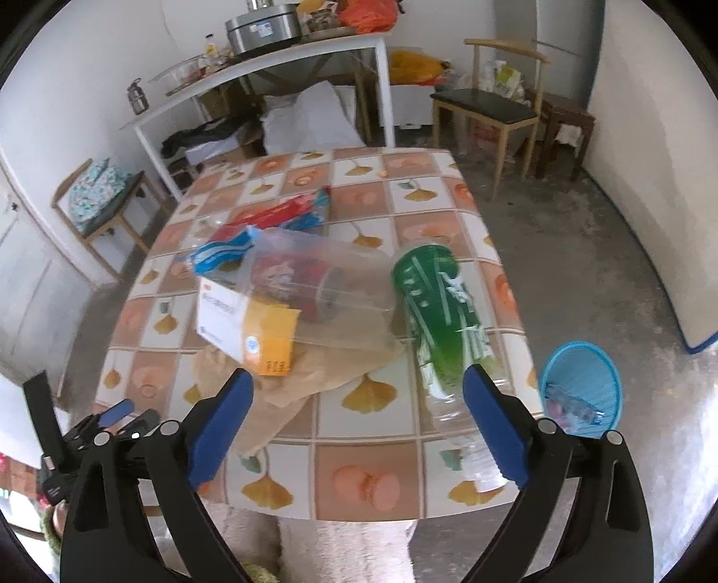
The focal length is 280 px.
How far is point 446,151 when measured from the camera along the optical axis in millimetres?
490

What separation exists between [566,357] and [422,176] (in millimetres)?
555

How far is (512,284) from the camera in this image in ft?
2.726

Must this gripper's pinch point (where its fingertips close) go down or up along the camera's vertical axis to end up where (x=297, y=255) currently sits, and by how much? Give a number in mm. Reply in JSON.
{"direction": "up", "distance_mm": 77}

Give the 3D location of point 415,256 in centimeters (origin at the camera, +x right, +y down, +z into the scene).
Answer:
(5.5, -3.6, 24.8)

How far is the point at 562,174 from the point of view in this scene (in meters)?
1.144

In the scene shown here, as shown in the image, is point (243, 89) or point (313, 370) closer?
point (313, 370)

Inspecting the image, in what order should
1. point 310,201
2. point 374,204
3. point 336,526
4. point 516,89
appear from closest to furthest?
point 336,526 → point 310,201 → point 374,204 → point 516,89

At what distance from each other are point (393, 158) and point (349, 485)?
0.523m

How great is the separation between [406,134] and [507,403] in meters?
1.799

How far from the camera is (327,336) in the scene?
258mm

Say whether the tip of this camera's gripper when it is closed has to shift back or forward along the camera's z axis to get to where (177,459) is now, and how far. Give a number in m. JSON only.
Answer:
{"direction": "back", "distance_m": 0.074}

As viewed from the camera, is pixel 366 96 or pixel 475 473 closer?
pixel 475 473

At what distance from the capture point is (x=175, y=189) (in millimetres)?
1138

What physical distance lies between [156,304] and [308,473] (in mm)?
351

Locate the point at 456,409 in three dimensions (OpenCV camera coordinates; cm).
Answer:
(7.3, 8.2, 17.9)

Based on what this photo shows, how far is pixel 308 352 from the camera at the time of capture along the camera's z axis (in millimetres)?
266

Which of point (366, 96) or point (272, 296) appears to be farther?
point (366, 96)

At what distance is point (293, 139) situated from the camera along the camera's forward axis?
1.268m

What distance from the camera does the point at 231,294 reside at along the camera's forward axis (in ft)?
0.826

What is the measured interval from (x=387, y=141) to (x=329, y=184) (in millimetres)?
632

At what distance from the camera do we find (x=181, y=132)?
1006 millimetres

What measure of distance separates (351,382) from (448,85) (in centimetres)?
187.2

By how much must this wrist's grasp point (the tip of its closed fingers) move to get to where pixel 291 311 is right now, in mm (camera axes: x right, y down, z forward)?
(-57, -23, 110)

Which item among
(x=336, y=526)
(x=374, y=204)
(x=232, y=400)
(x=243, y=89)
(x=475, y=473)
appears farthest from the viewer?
(x=243, y=89)

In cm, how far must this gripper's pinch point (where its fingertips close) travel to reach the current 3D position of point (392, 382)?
13.5

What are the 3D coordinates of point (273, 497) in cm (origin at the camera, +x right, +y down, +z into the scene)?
(-7.6, 18.6, 19.8)
